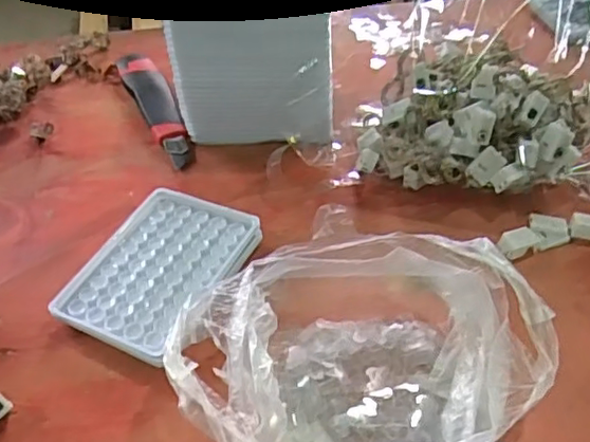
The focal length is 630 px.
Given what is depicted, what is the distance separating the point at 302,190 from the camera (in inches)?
20.12

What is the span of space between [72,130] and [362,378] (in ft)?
1.185

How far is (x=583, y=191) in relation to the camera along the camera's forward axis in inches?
19.67

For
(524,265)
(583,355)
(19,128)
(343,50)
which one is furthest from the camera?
(343,50)

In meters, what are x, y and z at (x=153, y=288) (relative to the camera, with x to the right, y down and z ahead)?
(-0.096, 0.046, 0.429)

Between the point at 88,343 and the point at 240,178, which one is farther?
the point at 240,178

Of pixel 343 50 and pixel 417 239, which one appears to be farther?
pixel 343 50

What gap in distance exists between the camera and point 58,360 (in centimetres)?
41.4

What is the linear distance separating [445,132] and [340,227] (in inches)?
5.95

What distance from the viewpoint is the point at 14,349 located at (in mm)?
419

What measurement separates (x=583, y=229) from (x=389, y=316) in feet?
0.553

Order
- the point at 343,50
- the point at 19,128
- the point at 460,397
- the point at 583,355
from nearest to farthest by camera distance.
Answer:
the point at 460,397 → the point at 583,355 → the point at 19,128 → the point at 343,50

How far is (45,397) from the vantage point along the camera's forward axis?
0.392 m

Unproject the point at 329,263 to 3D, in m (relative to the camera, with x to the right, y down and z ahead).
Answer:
(0.022, 0.027, 0.403)

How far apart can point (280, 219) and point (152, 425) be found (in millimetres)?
185

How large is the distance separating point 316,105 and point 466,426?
291mm

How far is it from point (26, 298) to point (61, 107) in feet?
0.781

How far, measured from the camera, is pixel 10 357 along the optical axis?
414 millimetres

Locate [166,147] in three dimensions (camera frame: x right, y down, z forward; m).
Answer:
(-0.113, -0.065, 0.554)

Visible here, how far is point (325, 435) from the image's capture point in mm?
359

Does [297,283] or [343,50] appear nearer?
[297,283]

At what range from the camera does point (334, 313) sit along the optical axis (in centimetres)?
42.7

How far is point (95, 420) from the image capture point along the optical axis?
379 millimetres
